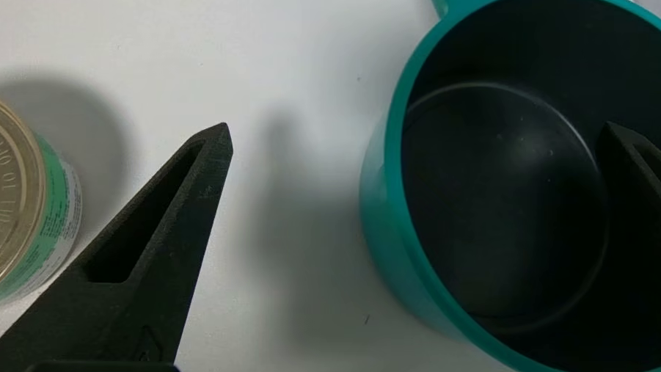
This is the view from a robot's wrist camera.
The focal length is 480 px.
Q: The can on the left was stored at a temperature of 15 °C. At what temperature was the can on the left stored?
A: 15 °C
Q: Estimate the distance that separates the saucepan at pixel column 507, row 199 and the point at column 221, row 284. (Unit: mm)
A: 122 mm
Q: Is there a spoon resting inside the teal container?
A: No, the teal container is empty.
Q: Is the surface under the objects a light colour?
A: Yes, it's whitish.
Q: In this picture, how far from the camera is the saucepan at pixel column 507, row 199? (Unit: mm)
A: 203 mm
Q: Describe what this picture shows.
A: A teal pot with a dark interior and a small can with a green and white label sit on a pale surface, with black gripper fingers in view.
